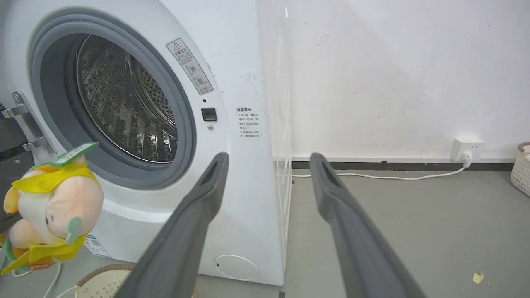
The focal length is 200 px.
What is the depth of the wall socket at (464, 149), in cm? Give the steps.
Actual size ≈ 11.3 cm
Endpoints: (451, 149), (483, 149)
Apparent size = 483 − 451 = 32 px
Depth = focal length × actual size ÷ apparent size = 200 × 11.3 ÷ 32 = 70.6 cm
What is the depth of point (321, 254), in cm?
59.5
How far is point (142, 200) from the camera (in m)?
0.462
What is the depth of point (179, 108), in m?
0.323
